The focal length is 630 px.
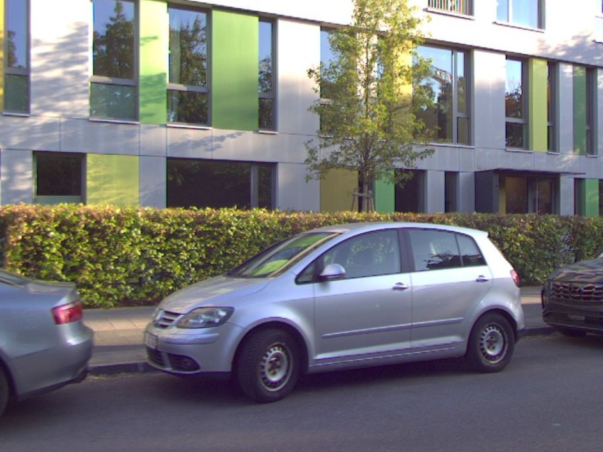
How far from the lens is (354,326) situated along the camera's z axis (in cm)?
591

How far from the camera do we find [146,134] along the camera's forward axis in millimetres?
15243

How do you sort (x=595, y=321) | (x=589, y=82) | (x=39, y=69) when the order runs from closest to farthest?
(x=595, y=321), (x=39, y=69), (x=589, y=82)

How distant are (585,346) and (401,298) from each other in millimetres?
3264

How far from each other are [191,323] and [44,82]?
1078 cm

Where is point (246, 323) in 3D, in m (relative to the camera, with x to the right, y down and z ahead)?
(-0.47, 0.81, 5.42)

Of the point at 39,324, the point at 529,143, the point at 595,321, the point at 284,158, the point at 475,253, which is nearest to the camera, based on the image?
the point at 39,324

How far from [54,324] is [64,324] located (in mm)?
112

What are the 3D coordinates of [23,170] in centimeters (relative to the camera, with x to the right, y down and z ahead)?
(-620, -120, 1416)

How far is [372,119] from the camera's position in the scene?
534 inches

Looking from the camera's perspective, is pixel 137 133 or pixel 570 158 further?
pixel 570 158

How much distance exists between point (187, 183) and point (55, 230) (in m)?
43.0

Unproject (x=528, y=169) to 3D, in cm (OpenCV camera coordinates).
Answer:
(745, -180, 2049)

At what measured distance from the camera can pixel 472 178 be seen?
19282 millimetres

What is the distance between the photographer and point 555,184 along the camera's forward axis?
68.8 ft

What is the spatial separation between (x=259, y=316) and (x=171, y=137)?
1077 centimetres

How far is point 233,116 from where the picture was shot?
1617 centimetres

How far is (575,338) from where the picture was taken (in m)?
8.50

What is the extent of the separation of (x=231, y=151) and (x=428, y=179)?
20.1 feet

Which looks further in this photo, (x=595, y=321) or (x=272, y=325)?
(x=595, y=321)

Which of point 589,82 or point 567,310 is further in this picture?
point 589,82

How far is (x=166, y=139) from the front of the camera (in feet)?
50.7

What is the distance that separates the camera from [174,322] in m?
5.67
